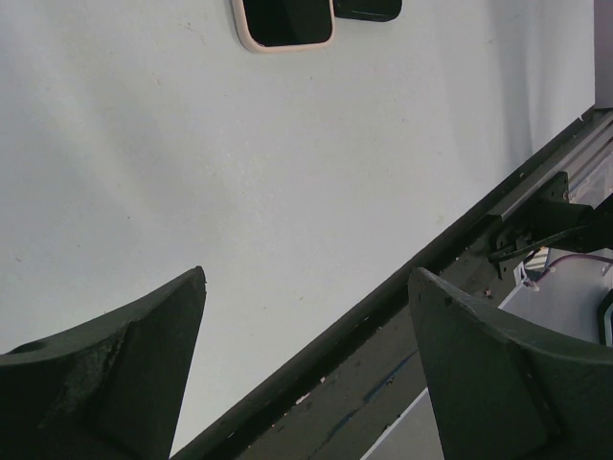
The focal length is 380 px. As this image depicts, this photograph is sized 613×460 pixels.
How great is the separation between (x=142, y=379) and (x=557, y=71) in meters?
0.616

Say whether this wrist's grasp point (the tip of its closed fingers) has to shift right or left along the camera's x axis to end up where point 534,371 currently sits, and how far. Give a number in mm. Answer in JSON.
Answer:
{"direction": "right", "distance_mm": 42}

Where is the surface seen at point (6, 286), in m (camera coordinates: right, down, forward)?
(-0.161, 0.028, 0.197)

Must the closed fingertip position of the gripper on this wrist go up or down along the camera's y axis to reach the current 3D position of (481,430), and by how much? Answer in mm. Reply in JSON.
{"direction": "down", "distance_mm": 29}

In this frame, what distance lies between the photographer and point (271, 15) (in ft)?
0.814

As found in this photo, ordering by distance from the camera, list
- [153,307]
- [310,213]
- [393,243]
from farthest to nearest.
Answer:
1. [393,243]
2. [310,213]
3. [153,307]

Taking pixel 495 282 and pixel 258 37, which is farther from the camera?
pixel 495 282

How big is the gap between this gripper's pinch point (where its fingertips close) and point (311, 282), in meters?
0.170

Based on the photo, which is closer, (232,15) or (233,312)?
(232,15)

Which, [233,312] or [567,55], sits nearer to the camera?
[233,312]

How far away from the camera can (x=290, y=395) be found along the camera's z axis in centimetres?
32.9

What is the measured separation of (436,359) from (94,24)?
0.766ft

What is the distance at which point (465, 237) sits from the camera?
0.451 m

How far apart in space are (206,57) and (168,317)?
0.186 metres

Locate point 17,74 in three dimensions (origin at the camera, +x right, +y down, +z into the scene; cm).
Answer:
(-14.6, -7.9, 18.5)

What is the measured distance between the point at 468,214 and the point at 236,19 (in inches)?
13.06

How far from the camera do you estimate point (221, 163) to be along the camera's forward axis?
254mm

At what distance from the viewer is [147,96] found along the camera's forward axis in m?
0.221

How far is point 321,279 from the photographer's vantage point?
323mm

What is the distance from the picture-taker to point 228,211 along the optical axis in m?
0.263

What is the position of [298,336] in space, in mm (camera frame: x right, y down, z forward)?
(-10, 89, 319)

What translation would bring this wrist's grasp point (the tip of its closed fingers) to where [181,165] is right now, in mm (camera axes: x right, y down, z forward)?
(-80, -61, 90)

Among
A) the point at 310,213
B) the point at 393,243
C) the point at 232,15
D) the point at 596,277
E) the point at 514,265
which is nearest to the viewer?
the point at 232,15

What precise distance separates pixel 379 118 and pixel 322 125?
0.064 m

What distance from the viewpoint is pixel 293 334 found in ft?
1.036

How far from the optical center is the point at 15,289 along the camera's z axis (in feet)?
0.653

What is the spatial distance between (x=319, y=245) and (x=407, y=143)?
0.135 meters
